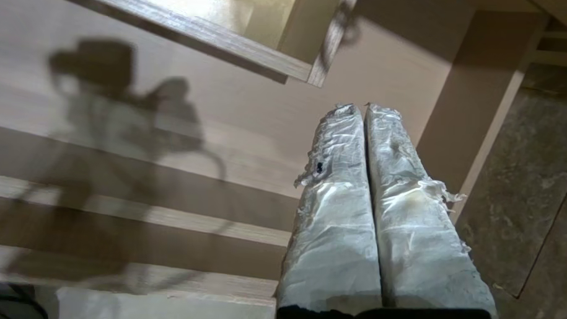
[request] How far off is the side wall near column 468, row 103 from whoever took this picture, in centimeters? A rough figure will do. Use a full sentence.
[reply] The side wall near column 468, row 103 appears at a camera distance of 55cm.
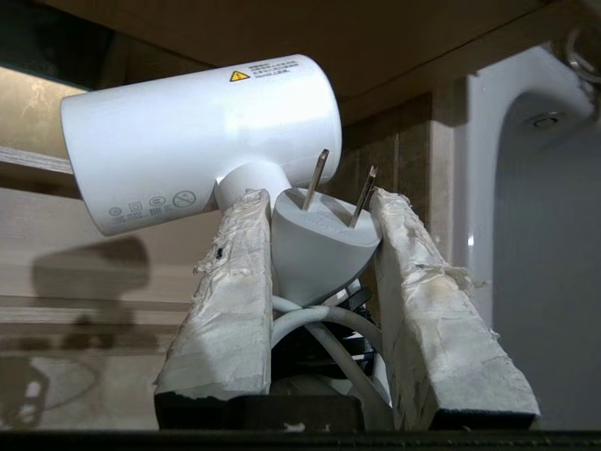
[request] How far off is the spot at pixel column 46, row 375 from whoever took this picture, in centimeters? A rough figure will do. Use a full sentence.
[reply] The spot at pixel column 46, row 375 appears at a camera distance of 77cm.
